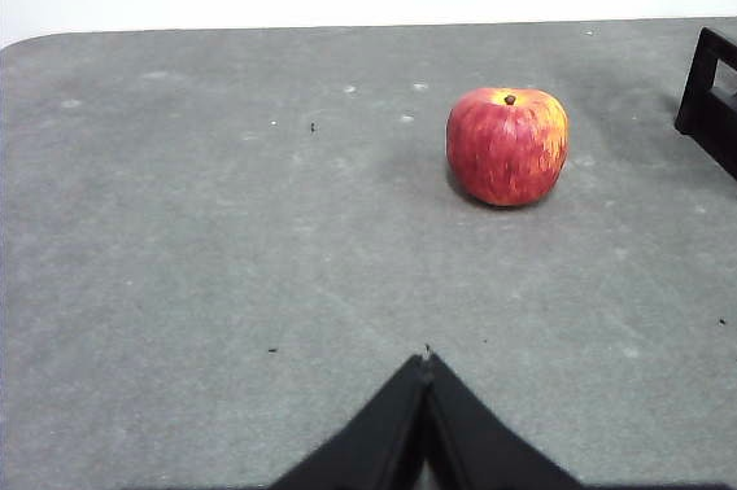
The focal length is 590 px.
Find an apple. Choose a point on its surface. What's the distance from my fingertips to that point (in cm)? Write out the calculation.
Where the fingertips would meet: at (428, 396), depth ≈ 12.3 cm
Apple: at (505, 131), depth ≈ 33.8 cm
Ahead = object depth - fingertip depth = 33.8 - 12.3 = 21.5 cm
Right of the fingertips ≈ 4.6 cm
Down from the fingertips ≈ -10.1 cm
Distance = √(ahead² + right² + down²) = √(21.5² + 4.6² + (-10.1)²) = 24.2 cm
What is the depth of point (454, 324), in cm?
29.1
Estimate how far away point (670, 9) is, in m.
0.73
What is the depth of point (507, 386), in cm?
26.0
